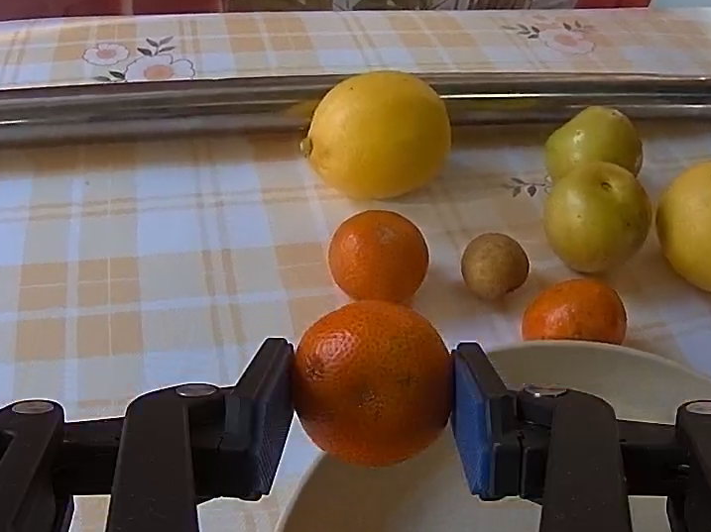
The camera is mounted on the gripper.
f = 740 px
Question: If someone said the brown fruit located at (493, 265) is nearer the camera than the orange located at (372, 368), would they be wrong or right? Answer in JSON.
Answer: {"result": "wrong"}

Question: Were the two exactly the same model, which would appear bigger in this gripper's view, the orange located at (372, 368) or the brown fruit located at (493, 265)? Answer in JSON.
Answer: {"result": "the orange"}

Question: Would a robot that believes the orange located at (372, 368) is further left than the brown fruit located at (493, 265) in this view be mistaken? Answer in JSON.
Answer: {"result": "no"}

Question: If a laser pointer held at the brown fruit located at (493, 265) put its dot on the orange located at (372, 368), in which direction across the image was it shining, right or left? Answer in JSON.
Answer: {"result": "left"}

